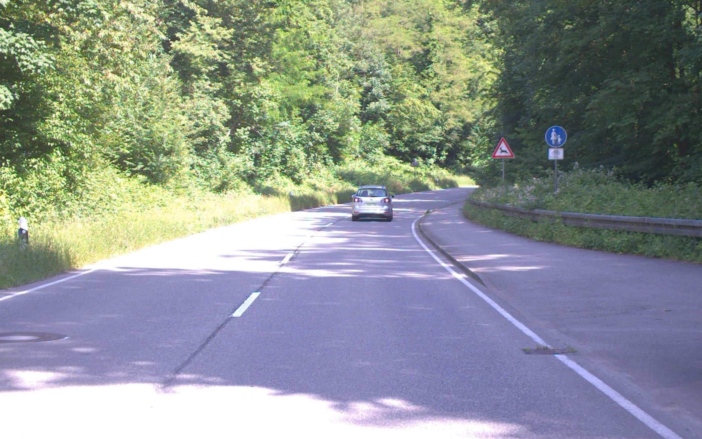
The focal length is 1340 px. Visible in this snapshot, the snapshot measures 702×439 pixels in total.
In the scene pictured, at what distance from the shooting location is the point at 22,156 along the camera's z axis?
3022cm

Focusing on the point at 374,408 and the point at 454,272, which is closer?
the point at 374,408

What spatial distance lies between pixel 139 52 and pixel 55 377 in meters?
24.2

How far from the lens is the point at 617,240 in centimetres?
2879

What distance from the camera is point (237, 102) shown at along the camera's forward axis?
6726 cm

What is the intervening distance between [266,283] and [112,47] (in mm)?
14102

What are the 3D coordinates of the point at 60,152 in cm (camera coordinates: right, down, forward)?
(-717, -165, 3299)

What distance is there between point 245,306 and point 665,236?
11.5m

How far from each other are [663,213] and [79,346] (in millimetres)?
17746

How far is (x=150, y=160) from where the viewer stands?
54.6 m

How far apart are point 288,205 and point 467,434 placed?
191 ft

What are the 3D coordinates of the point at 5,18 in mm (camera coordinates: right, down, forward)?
(-7453, -4290, 28846)

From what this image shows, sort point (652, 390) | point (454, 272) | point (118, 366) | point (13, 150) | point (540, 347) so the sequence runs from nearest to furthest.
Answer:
point (652, 390) < point (118, 366) < point (540, 347) < point (454, 272) < point (13, 150)

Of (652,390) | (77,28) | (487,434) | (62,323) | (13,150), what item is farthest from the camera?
(77,28)

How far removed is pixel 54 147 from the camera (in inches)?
1268

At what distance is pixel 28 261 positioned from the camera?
22615 millimetres

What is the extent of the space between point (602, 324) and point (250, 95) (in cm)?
6125

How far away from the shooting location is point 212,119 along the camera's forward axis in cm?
6382

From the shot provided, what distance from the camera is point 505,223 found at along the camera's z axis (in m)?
43.4

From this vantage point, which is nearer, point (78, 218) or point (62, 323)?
point (62, 323)

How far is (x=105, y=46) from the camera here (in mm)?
34327

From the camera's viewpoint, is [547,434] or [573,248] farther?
[573,248]

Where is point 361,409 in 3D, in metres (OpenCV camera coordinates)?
(0.07, 1.35, 9.59)
